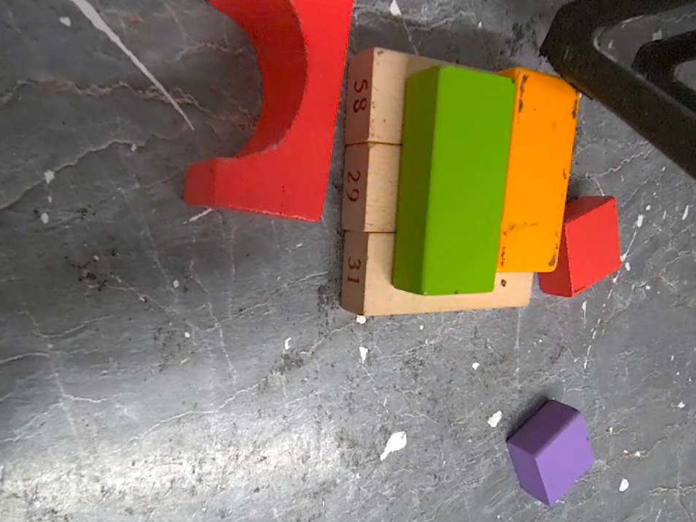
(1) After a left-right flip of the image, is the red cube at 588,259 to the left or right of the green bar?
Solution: Left.
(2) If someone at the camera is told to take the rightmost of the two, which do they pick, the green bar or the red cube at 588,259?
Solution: The red cube.
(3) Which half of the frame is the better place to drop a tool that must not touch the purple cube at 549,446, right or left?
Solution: Left.
